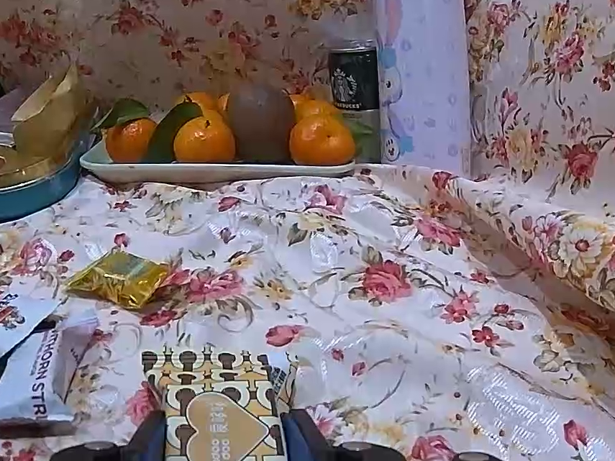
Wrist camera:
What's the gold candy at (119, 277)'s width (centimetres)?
2.4 cm
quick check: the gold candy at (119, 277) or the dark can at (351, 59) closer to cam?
the gold candy
